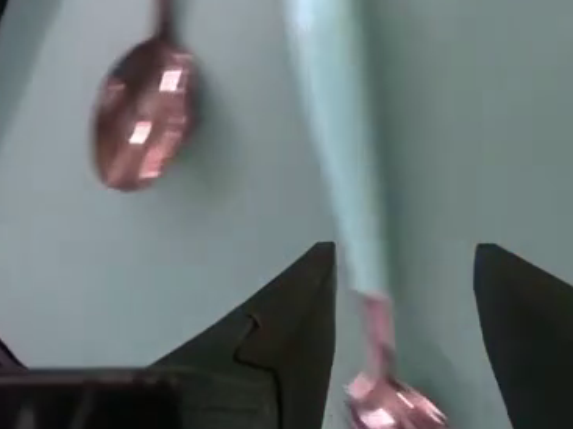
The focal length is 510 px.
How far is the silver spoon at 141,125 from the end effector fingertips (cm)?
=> roughly 14.0 cm
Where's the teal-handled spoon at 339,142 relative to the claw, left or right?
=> left
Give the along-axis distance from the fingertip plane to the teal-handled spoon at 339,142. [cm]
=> roughly 7.3 cm
